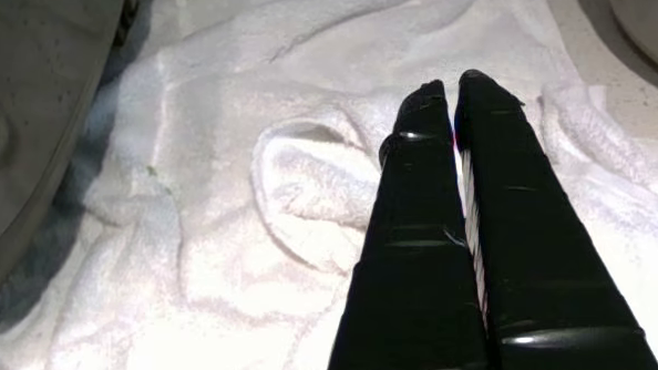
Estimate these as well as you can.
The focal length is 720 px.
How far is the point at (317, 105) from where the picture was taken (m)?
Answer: 0.414 m
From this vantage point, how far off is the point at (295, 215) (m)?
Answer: 0.363 m
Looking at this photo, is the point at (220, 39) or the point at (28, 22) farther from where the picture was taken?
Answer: the point at (220, 39)
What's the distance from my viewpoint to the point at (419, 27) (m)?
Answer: 0.469 m
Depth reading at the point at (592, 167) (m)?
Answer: 0.356 m
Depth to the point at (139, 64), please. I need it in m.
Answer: 0.442 m
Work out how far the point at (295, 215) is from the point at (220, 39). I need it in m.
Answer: 0.157 m
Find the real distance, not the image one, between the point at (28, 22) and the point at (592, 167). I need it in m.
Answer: 0.272 m
